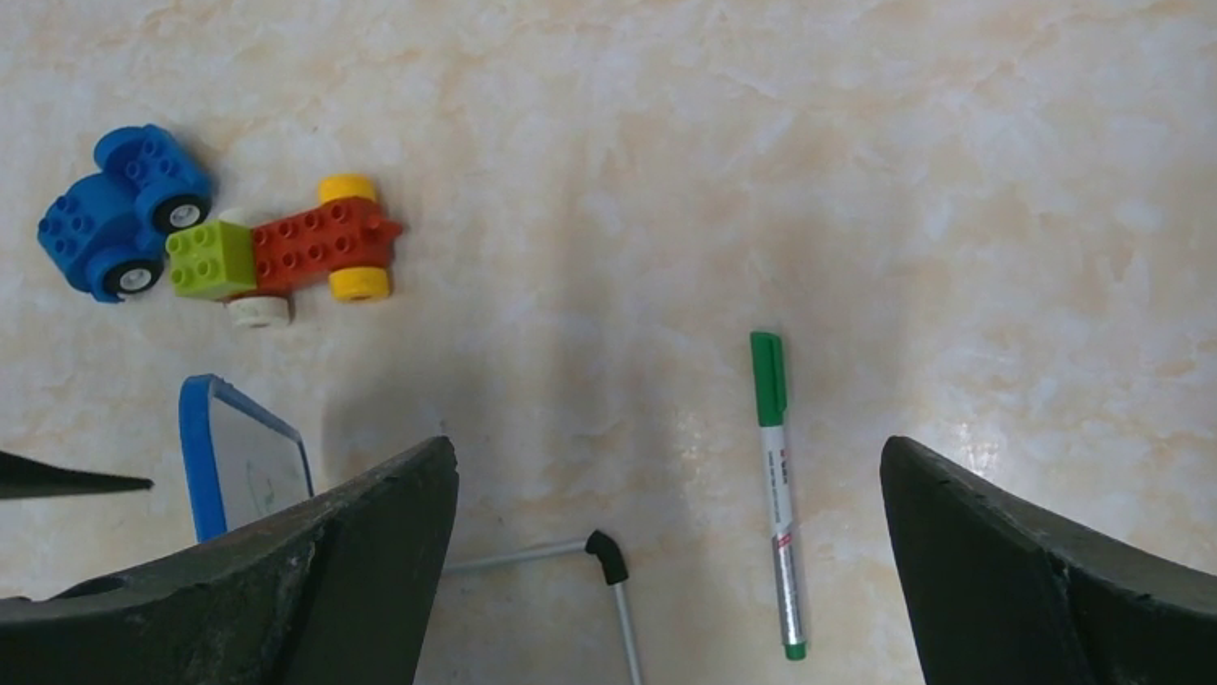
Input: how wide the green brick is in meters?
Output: 0.038 metres
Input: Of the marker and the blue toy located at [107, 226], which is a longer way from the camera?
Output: the blue toy
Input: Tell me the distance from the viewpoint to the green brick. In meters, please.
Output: 0.337 metres
